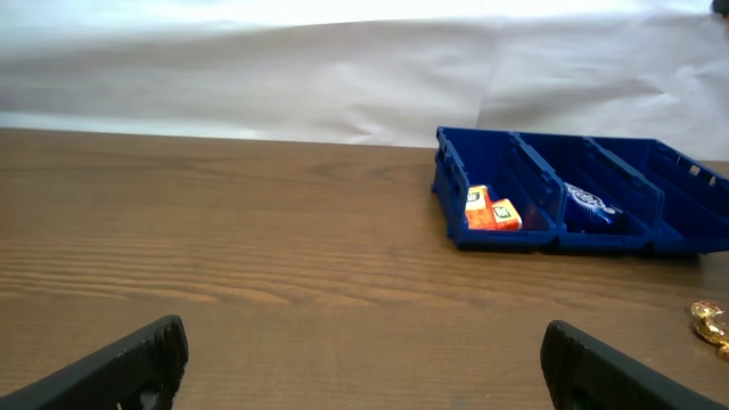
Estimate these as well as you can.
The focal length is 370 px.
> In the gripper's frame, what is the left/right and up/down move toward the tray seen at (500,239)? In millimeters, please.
Right by 131 millimeters, down by 125 millimeters.
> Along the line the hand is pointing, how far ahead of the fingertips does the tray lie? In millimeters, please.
Approx. 260 millimeters.
